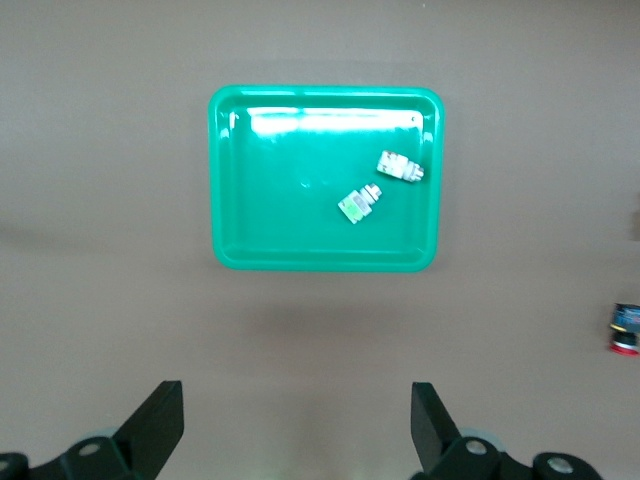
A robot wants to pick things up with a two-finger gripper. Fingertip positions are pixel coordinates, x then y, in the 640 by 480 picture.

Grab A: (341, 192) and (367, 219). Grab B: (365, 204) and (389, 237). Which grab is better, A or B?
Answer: A

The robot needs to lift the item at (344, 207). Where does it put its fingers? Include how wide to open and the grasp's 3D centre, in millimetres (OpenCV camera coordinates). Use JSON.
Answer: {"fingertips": [[349, 185], [373, 215]], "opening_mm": 58, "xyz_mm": [58, -66, 585]}

